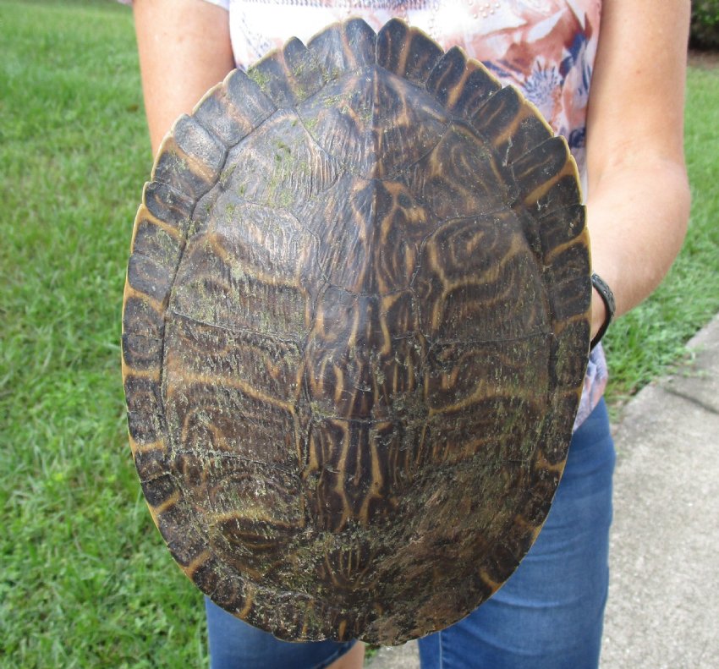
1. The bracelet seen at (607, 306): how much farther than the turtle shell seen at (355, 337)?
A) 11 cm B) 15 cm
A) 11 cm
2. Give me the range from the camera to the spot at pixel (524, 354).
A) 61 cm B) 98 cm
A) 61 cm
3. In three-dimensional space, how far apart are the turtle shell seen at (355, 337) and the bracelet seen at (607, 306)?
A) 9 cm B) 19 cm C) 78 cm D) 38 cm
B) 19 cm
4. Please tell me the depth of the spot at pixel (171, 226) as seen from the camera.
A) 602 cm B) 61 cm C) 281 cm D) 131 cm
B) 61 cm
